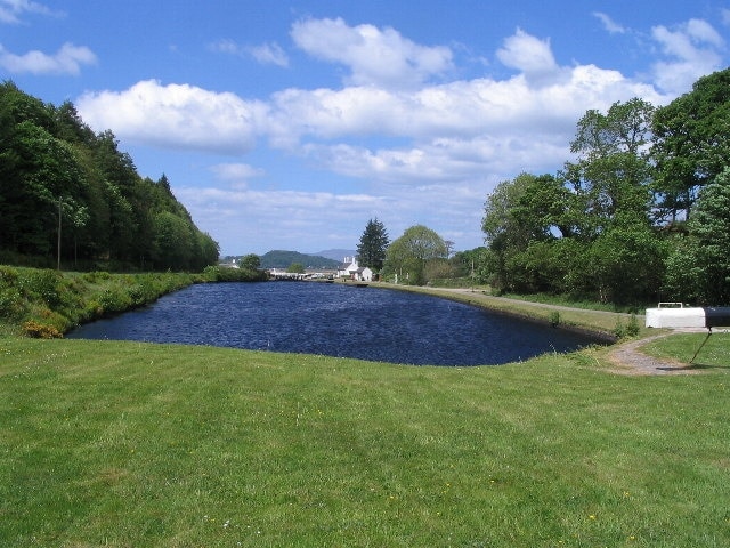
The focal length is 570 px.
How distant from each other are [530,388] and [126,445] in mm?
8910

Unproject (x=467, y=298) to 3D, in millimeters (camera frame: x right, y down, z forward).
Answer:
(13598, 3267, 75500)

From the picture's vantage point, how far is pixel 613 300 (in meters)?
50.4

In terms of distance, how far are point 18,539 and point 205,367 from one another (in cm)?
881

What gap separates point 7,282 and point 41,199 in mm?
29248

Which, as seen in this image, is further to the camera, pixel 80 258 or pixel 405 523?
pixel 80 258

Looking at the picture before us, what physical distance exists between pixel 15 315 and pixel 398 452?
81.1 ft

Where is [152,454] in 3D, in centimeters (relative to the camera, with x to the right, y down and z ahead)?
(-288, 244, 766)

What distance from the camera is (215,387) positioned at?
1172cm

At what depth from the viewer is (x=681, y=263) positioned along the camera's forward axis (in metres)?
34.3

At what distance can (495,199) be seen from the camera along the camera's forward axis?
76562 millimetres

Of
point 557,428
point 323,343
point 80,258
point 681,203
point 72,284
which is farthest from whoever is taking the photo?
point 80,258

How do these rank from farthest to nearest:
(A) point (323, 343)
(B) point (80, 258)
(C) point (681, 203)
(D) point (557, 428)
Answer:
(B) point (80, 258), (C) point (681, 203), (A) point (323, 343), (D) point (557, 428)

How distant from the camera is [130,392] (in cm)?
1112

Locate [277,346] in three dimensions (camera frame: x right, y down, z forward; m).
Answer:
(-4.83, 4.01, 31.41)

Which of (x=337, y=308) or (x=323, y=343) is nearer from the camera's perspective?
(x=323, y=343)

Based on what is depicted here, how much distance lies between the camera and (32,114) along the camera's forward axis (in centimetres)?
6009

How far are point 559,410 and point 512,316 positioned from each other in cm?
4570

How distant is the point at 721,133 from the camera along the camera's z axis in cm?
3909

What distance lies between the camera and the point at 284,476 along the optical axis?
6.96 metres

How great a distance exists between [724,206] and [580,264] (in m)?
25.0

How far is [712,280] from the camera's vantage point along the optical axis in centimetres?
3369
